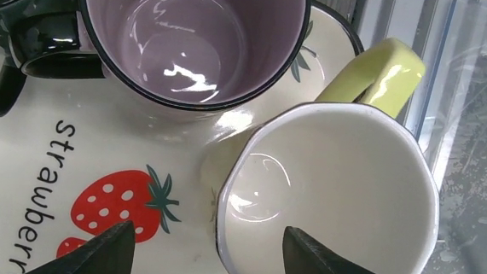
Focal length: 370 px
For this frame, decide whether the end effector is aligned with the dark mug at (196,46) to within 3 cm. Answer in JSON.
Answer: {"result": true}
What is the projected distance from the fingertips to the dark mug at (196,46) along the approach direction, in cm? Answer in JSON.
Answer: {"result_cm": 12.6}
